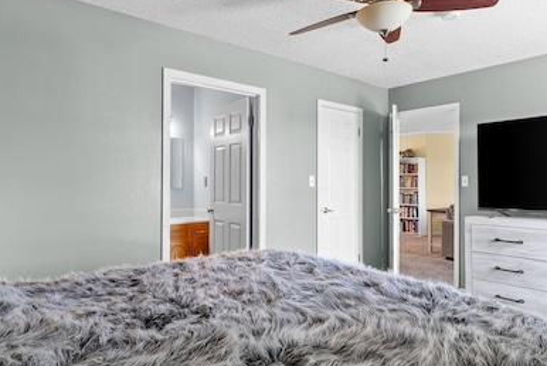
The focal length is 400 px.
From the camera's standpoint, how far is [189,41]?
10.8ft

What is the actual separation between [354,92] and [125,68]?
2.47m

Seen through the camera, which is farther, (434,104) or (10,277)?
(434,104)

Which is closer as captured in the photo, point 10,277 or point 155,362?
point 155,362

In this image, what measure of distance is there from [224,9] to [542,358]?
2717mm

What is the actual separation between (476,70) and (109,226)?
3.64 m

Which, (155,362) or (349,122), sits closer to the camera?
(155,362)

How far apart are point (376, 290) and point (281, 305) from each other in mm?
396

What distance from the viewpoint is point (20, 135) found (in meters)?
2.67

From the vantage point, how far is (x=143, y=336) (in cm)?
109

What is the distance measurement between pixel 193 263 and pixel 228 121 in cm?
236

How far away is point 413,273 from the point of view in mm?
5159

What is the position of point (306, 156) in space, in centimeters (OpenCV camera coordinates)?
(37, -27, 403)

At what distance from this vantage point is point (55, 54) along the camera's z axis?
2.78 m

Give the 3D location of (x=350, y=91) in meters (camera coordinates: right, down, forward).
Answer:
(0.91, -1.05, 4.42)

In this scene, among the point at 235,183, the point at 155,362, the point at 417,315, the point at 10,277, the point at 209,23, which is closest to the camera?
the point at 155,362

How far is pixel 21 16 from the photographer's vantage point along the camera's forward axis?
267 centimetres

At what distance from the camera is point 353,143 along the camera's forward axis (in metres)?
4.47

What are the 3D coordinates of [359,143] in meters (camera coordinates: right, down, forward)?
(1.03, -0.46, 4.52)

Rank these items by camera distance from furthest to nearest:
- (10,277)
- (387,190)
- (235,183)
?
(387,190), (235,183), (10,277)

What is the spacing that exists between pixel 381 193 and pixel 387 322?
12.5 feet

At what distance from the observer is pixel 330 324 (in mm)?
1121

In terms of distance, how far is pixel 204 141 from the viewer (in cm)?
514
